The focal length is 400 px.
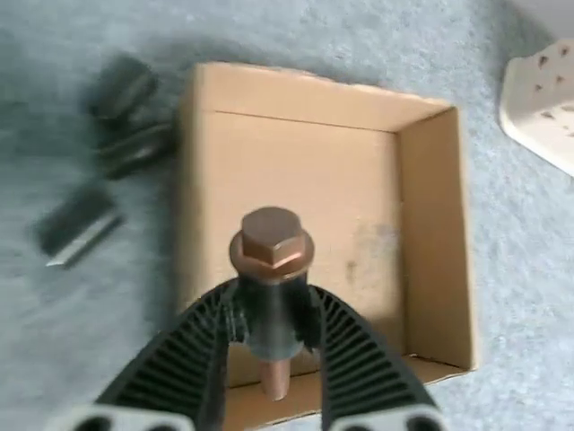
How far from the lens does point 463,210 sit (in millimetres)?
248

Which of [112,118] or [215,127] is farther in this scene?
[215,127]

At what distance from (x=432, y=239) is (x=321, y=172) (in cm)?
8.4

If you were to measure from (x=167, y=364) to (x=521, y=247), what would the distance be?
332 mm

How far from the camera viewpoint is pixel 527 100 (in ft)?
1.05

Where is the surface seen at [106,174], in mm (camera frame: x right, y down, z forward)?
(-91, -20, 193)

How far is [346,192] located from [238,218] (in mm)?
79

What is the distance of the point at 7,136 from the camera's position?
187 mm

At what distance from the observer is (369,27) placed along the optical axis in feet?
0.98

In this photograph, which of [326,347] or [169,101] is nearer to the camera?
[326,347]

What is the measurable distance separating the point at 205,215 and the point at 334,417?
0.11 metres

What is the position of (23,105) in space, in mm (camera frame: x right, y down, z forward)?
(-130, -52, 192)

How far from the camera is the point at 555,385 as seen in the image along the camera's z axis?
33.5 centimetres

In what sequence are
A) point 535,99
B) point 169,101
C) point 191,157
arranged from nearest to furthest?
point 191,157
point 169,101
point 535,99

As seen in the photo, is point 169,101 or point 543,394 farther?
point 543,394

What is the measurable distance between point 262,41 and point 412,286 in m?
0.19

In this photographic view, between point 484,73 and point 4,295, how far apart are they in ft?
1.22

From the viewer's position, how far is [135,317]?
201 millimetres

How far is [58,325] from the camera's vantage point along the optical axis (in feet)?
0.61

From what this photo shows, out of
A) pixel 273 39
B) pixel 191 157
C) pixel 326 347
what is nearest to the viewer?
pixel 326 347

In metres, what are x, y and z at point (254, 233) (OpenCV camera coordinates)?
(-0.010, 0.004, 0.090)

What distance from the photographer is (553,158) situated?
0.36 metres

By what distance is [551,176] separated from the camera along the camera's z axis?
1.222 feet
